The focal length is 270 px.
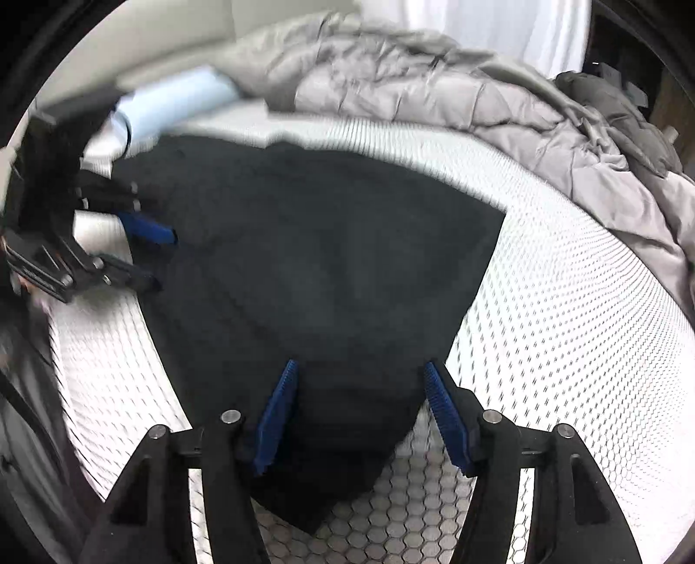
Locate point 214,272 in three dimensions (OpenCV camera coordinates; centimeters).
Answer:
(-10.9, -1.9, 18.0)

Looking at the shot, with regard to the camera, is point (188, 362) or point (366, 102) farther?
point (366, 102)

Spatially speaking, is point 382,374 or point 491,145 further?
point 491,145

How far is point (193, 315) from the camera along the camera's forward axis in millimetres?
160

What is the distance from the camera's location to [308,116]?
455mm

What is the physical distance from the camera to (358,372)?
0.147 m

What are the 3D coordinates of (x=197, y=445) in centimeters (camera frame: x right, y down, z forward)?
(-5.1, 4.6, 6.4)

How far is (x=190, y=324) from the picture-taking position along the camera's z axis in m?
0.156

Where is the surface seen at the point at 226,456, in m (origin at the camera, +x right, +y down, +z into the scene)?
(-0.037, 0.043, 0.058)

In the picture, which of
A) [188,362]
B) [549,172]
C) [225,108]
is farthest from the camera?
[225,108]

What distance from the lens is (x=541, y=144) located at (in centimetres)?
36.5

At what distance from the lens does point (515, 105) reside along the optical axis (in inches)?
14.75

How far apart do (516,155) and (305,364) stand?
0.503m

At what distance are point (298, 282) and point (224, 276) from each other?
5.7 cm

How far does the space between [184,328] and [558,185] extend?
1.785 feet

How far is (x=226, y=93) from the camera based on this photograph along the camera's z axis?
53.3cm

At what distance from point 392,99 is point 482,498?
596mm

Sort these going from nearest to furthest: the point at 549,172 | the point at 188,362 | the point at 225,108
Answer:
the point at 188,362
the point at 549,172
the point at 225,108

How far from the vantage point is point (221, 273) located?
0.179 metres

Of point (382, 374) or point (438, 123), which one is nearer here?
point (382, 374)

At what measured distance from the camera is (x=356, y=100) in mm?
446

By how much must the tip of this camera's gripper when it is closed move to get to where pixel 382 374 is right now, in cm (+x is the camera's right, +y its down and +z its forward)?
(1.1, 0.6, 1.9)

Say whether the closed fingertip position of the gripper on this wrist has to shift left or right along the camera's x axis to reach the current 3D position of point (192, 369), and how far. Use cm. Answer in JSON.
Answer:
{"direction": "left", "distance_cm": 10.5}

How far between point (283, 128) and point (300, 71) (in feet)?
0.850

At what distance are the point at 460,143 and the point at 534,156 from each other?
0.477 feet

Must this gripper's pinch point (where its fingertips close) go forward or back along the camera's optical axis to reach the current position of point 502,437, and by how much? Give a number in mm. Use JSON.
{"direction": "back", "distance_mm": 64}

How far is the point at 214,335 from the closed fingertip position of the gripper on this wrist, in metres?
0.098
